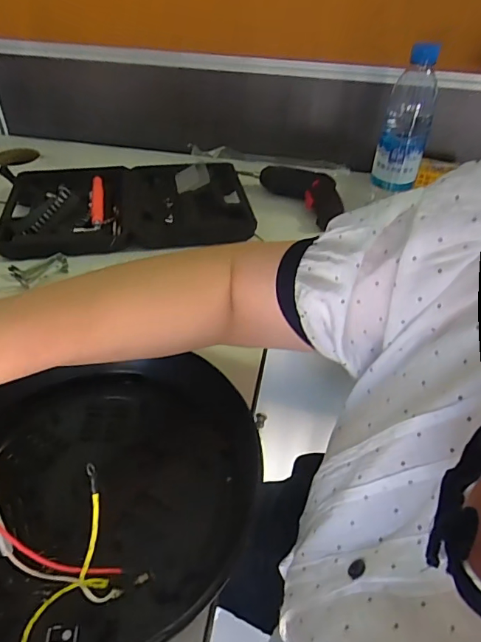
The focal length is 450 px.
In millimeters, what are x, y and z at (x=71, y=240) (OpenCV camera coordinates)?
(-217, -104, 580)

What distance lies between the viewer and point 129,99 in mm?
822

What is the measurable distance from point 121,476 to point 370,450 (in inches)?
7.74

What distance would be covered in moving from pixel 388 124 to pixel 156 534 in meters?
0.60

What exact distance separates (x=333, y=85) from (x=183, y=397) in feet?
1.91

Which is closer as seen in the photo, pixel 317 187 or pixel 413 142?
pixel 413 142

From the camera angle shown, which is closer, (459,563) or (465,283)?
(459,563)

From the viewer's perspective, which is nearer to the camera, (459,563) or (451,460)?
(459,563)

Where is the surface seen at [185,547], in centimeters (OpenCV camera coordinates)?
(-3.9, 15.9, 31.7)

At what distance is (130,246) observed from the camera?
594mm

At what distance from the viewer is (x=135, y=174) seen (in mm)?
724

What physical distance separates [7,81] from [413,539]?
0.93m

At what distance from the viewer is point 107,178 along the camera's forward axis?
705mm

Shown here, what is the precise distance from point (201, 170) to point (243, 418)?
18.35 inches

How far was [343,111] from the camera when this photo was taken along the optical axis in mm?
771

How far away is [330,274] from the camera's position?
0.30 metres

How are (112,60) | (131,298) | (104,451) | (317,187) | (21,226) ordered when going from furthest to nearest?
1. (112,60)
2. (317,187)
3. (21,226)
4. (104,451)
5. (131,298)

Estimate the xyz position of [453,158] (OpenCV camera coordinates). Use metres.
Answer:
(0.354, -0.270, 0.751)

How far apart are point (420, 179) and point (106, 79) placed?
56.0 centimetres

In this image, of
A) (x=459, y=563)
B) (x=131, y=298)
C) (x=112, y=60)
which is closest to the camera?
(x=459, y=563)

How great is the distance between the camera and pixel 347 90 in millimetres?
731

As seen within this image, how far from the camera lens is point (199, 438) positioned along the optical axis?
0.38 meters

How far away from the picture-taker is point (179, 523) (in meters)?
0.33
